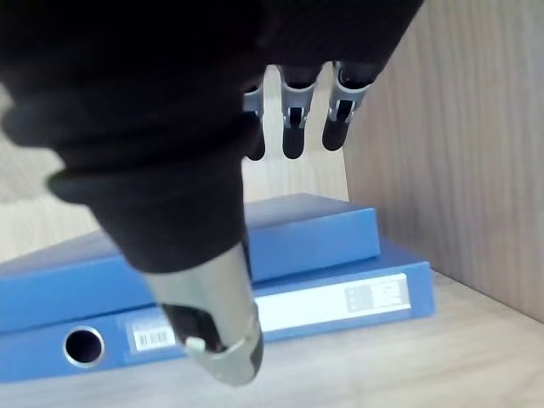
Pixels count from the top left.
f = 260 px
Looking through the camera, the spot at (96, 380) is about 163 millimetres away.
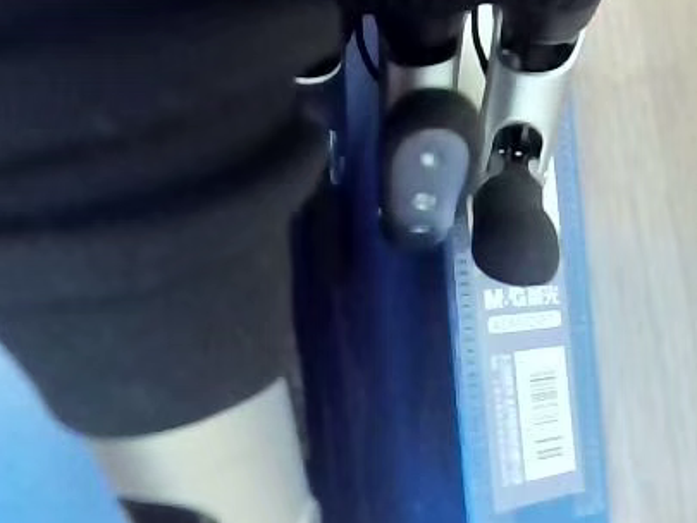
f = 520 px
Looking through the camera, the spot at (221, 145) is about 47 millimetres away.
